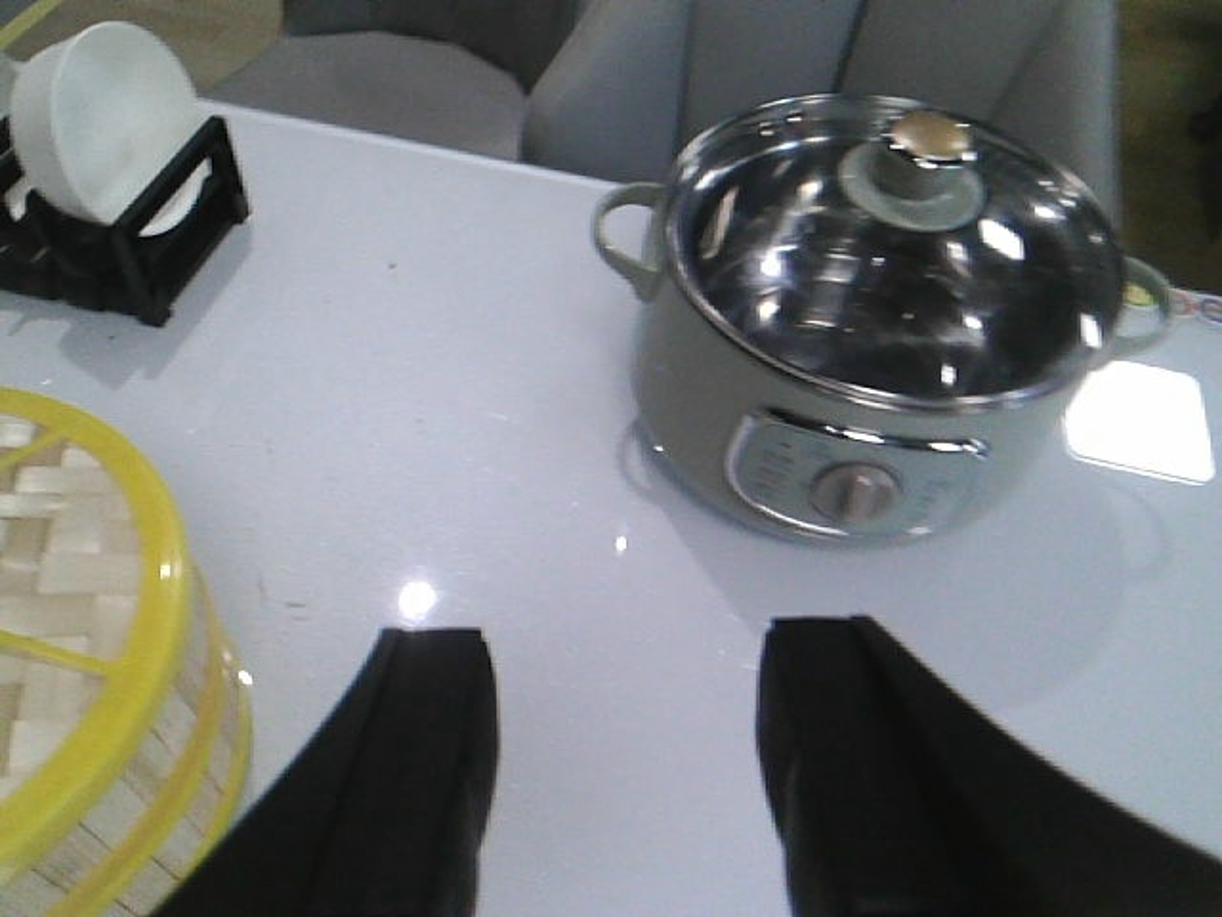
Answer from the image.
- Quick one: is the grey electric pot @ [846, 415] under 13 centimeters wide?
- no
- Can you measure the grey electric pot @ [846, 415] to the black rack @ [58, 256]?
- 49.8 centimeters
